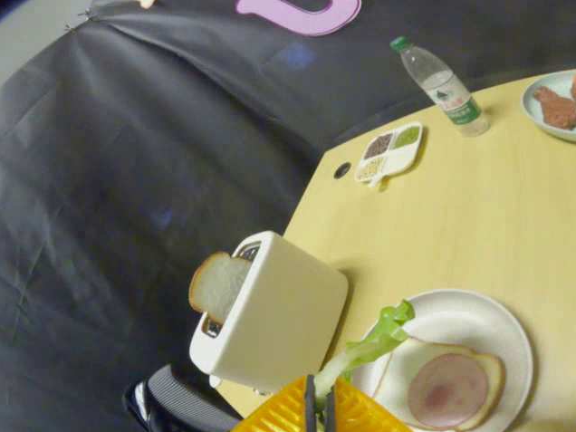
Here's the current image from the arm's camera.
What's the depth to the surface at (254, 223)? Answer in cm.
97.2 centimeters.
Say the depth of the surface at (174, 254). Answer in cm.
87.6 centimeters.
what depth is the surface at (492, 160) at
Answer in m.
0.368 meters.
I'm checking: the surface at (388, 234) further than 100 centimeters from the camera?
No.
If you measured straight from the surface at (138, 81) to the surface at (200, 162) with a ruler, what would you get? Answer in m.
0.429 meters.
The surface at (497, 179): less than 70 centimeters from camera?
Yes.
